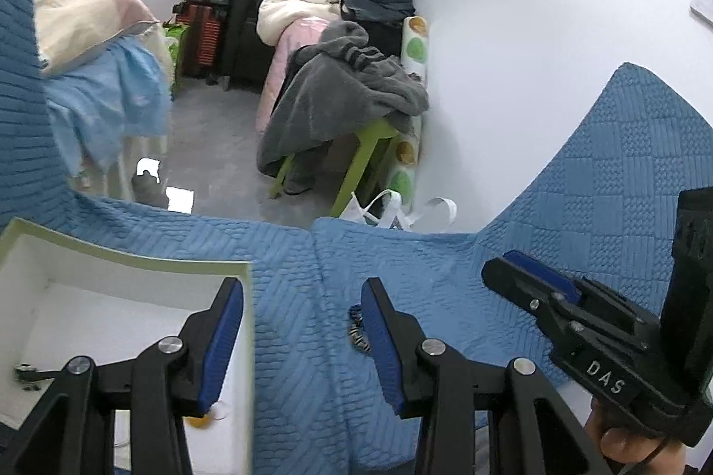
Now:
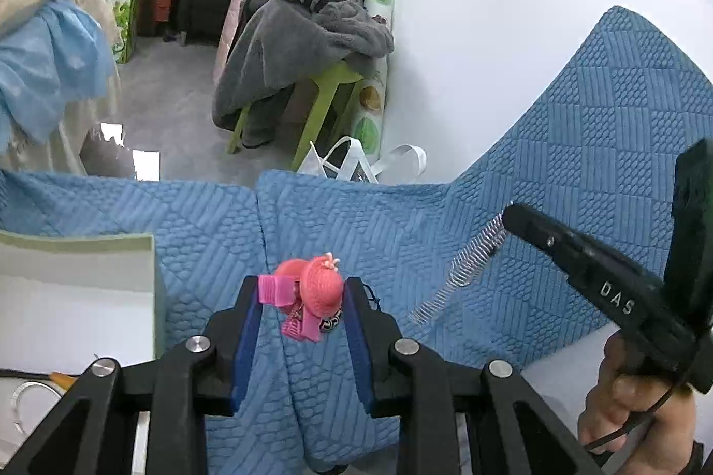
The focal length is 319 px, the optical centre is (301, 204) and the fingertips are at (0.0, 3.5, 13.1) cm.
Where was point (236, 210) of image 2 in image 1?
[297, 250]
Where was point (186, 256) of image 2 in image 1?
[254, 286]
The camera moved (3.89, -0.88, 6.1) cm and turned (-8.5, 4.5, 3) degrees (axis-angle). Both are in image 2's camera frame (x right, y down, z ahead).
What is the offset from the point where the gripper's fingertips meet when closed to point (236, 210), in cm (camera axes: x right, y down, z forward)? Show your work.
Match in image 1: (297, 250)
Lens distortion: small
Corrected for the turn = (297, 250) rotated by (8.5, -4.5, -3) degrees = (273, 203)
Parallax in x = 273 − 236 = 37 px
Pixels from centre = 273 − 301 = -28 px
Depth = (focal length × move right − pixels from centre × move ahead) / parallax = (319 × 3.89 − (-28) × 6.1) / 37 = (1240.91 − (-170.8)) / 37 = 1411.71 / 37 = 38.2 cm
Right of the camera ≈ -7.9 cm
Down from the camera ≈ 0.8 cm
From the fingertips = (right, down, depth) − fingertips = (-7.9, 0.8, 38.2) − (0.0, 3.5, 13.1) = (-7.9, -2.7, 25.1) cm
Is that point where the fingertips would close? no
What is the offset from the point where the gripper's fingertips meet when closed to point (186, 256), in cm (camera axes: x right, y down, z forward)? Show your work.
Match in image 1: (254, 286)
Lens distortion: too large to triangulate
Estimated depth ≈ 31.5 cm
Right of the camera ≈ -12.0 cm
Down from the camera ≈ 5.5 cm
From the fingertips = (right, down, depth) − fingertips = (-12.0, 5.5, 31.5) − (0.0, 3.5, 13.1) = (-12.0, 2.0, 18.4) cm
Is that point where the fingertips would close? no
